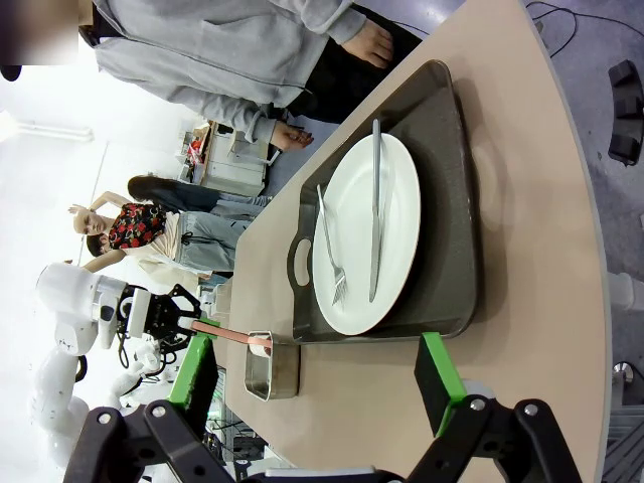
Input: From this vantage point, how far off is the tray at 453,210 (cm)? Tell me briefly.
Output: Seen from the camera, the tray at 453,210 lies at a depth of 33.6 centimetres.
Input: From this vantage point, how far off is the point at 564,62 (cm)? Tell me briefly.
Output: Seen from the camera, the point at 564,62 lies at a depth of 102.9 centimetres.
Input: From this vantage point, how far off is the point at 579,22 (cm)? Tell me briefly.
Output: Seen from the camera, the point at 579,22 lies at a depth of 93.6 centimetres.
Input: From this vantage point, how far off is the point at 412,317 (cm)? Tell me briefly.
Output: Seen from the camera, the point at 412,317 lies at a depth of 36.9 centimetres.
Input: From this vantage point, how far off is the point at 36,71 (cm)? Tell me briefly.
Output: Seen from the camera, the point at 36,71 lies at a depth of 339.7 centimetres.
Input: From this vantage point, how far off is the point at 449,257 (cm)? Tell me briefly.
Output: Seen from the camera, the point at 449,257 lies at a depth of 33.2 centimetres.
